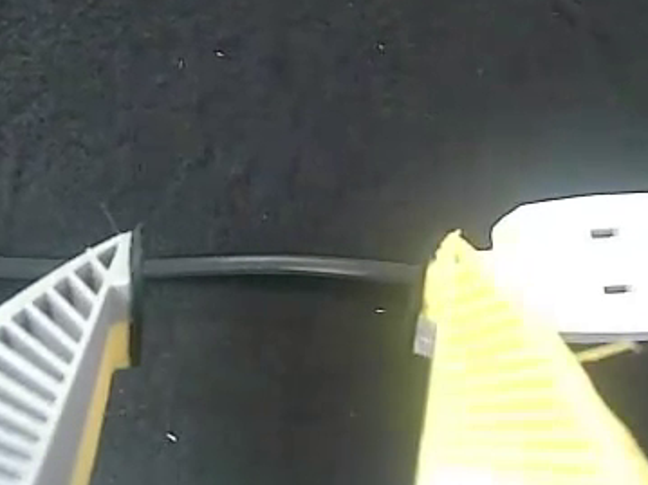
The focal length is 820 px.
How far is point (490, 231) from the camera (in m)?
0.192
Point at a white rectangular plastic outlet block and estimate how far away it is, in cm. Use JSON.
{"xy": [632, 289], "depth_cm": 16.9}
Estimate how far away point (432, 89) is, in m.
0.208
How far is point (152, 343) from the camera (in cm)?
18.0
